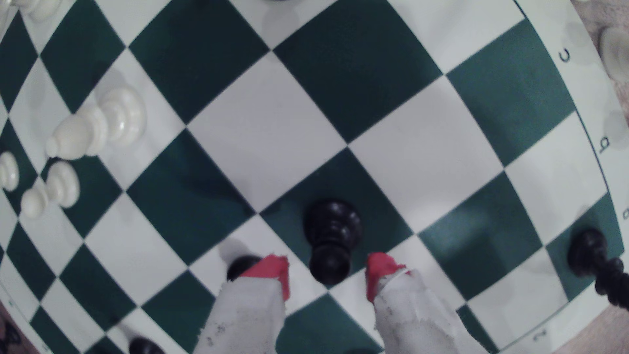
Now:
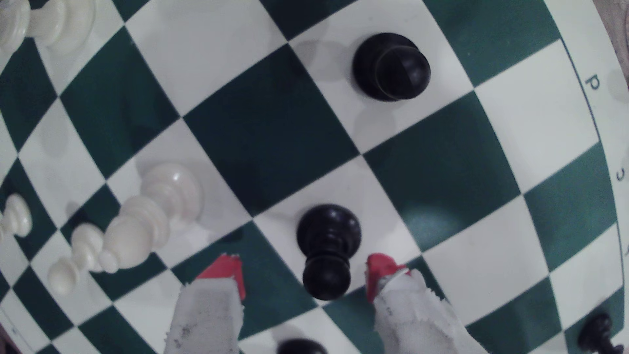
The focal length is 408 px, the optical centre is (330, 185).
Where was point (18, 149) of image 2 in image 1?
[8, 110]
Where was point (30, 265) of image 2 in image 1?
[18, 221]
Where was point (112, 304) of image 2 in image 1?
[83, 242]
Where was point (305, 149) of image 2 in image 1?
[226, 55]
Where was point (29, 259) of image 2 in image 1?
[18, 213]
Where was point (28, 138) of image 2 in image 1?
[17, 98]
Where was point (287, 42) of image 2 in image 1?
out of view
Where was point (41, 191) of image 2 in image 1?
[26, 143]
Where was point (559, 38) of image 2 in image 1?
out of view
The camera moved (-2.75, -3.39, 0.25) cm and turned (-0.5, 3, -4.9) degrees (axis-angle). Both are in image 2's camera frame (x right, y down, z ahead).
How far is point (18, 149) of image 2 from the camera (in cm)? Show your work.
Match in image 1: (8, 110)
Lens distortion: too large to triangulate
Estimated depth ≈ 11.2 cm
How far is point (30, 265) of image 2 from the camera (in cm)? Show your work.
Match in image 1: (18, 221)
Lens distortion: too large to triangulate
Estimated depth ≈ 12.9 cm
